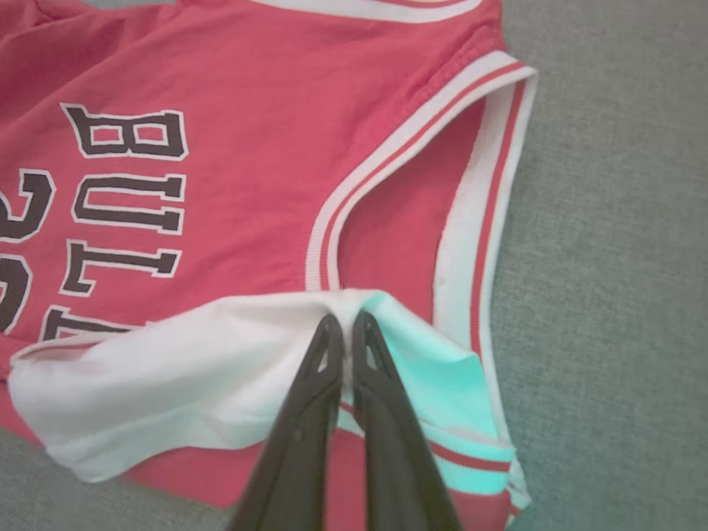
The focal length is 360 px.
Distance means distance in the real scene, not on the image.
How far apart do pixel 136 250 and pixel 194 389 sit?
0.265ft

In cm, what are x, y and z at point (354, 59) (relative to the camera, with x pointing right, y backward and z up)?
(0.0, -16.9, 9.2)

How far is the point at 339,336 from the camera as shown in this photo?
90 mm

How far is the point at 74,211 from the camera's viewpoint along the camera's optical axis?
0.546 feet

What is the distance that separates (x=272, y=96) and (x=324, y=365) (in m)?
0.132

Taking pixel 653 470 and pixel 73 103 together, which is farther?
pixel 73 103

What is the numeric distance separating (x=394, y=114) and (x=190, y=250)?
4.03 inches

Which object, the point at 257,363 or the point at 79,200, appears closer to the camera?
the point at 257,363

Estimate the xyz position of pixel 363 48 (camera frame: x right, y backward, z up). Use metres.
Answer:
(0.004, -0.171, 0.097)

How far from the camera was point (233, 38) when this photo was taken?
0.568ft

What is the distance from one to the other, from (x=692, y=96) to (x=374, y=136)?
0.137m

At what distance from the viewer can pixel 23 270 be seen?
16.5 centimetres

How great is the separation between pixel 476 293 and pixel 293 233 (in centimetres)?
7.5

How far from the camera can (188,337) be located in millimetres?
106

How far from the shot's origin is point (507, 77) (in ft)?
0.438

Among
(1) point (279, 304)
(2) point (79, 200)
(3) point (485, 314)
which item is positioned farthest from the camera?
(2) point (79, 200)

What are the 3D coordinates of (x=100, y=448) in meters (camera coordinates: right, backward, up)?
(-0.082, -0.108, -0.059)

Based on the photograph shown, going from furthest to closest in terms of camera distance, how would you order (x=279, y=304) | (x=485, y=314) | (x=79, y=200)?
(x=79, y=200) → (x=485, y=314) → (x=279, y=304)

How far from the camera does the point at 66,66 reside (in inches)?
7.11

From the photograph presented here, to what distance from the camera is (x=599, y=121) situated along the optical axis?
15.9cm

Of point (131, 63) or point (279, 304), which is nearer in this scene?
point (279, 304)

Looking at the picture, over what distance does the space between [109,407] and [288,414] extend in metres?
0.072

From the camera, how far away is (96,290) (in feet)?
0.510
